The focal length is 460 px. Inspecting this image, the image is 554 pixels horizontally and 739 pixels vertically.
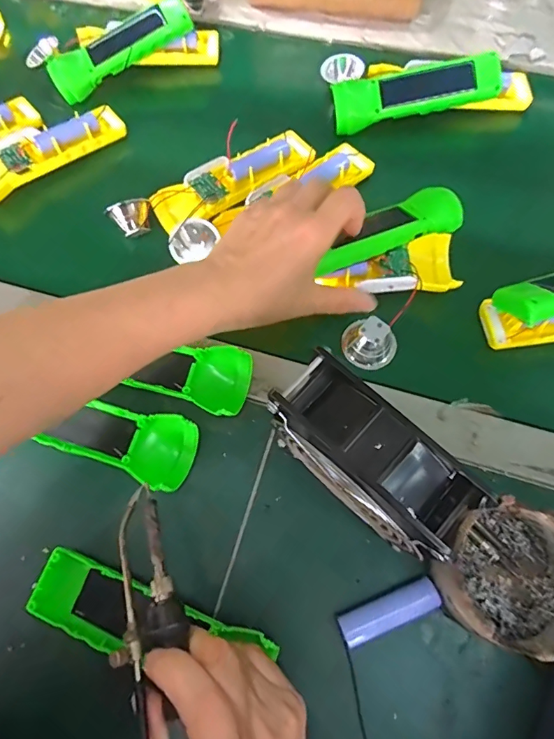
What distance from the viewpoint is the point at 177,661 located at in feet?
0.791

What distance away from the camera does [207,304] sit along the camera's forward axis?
28.2cm

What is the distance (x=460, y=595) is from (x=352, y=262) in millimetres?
236

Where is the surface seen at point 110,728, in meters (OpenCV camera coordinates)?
(-0.104, 0.223, 0.290)

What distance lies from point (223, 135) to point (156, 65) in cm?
10.5

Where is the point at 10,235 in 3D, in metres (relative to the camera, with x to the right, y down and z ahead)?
(-0.282, -0.142, 0.471)

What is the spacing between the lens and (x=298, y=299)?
315 mm

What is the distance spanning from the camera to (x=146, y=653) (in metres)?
0.238

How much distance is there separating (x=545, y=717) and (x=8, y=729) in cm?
32.3

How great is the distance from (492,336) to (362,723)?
283 mm

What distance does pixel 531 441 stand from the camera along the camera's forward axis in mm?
343

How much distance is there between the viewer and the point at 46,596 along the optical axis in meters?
0.303

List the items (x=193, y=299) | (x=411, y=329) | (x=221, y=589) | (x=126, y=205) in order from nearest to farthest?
(x=193, y=299), (x=221, y=589), (x=126, y=205), (x=411, y=329)

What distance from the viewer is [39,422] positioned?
10.17 inches

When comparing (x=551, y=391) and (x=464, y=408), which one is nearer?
(x=464, y=408)

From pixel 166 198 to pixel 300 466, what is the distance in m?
0.272

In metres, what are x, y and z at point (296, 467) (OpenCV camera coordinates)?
(0.014, 0.073, 0.342)

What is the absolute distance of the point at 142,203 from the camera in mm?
409

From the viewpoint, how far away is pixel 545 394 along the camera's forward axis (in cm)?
44.7

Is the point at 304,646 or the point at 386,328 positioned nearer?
the point at 304,646

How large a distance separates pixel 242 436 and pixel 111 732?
19.9 centimetres

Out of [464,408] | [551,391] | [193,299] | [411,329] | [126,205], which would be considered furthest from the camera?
[411,329]

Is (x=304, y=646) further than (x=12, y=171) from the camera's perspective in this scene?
No
